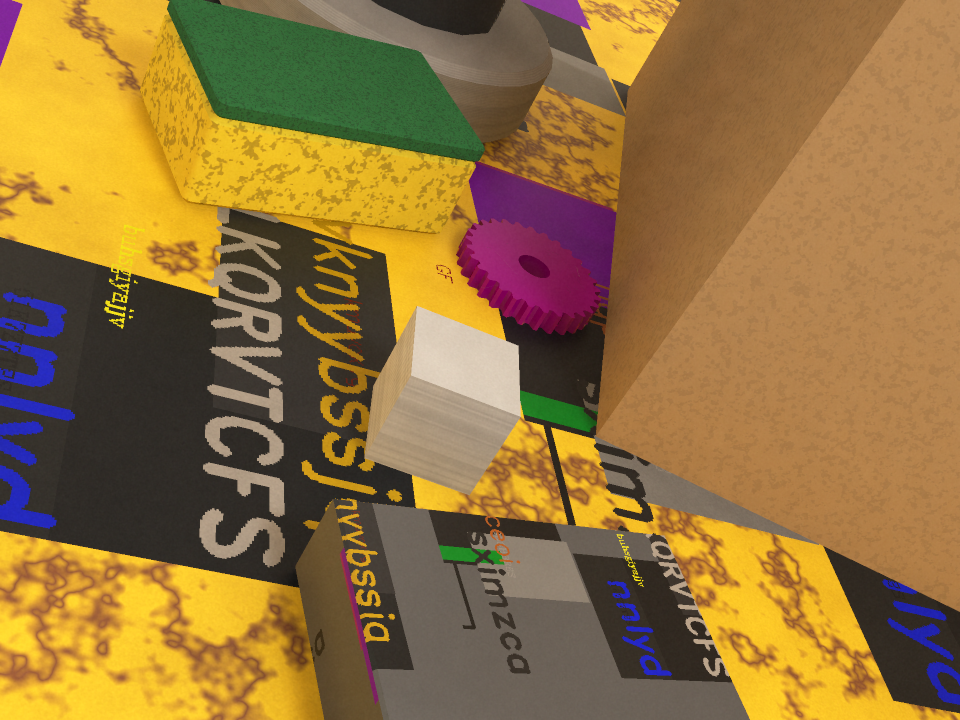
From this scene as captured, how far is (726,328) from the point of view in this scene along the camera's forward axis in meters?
0.347

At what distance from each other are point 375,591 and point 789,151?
165mm

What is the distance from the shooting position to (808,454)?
368 mm

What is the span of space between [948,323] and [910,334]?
0.010 metres

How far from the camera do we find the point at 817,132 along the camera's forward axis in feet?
1.022

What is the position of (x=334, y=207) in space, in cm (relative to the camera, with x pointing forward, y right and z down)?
(39.3, -4.8, -5.0)

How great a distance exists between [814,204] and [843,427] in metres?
0.075

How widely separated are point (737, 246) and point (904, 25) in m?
0.072

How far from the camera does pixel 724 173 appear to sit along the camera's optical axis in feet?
1.225

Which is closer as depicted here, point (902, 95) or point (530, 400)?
point (902, 95)

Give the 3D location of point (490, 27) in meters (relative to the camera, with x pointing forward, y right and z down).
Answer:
(0.491, 0.004, -0.136)

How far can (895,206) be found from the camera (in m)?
0.320

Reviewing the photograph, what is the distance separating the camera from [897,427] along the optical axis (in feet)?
1.175

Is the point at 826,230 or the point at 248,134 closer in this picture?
the point at 826,230

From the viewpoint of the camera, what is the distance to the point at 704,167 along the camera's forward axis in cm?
40.0

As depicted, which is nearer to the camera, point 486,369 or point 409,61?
point 486,369

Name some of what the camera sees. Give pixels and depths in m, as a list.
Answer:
- block [444,402]: 0.307 m

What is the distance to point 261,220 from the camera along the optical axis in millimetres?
381
